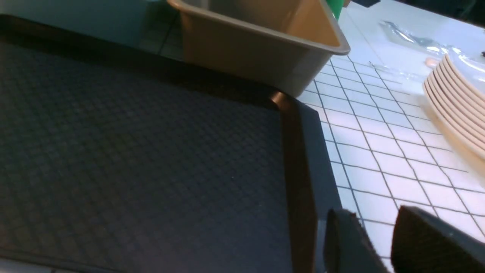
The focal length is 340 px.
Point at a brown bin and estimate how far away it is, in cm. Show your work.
Position in the image: (257, 49)
Edges: (183, 48), (350, 48)
Size in the image = 350 − 183 = 167 px
True size ≈ 19.0 cm
Distance = focal length × true size ÷ size in the image = 340 × 19.0 ÷ 167 = 38.7 cm
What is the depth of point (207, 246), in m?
0.240
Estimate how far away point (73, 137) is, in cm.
29.1
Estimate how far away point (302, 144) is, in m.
0.325
